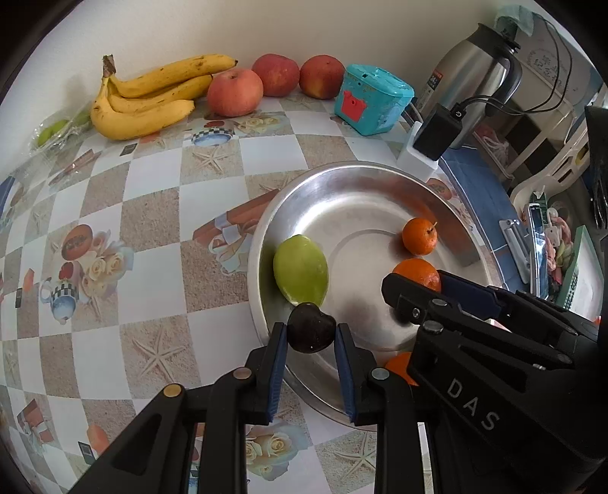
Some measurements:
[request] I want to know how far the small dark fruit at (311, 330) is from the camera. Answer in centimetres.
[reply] 11.6 centimetres
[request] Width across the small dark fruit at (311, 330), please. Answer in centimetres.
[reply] 2.6 centimetres
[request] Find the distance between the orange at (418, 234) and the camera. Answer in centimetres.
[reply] 19.6 centimetres
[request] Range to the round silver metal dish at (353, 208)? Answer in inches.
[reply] 8.6 inches
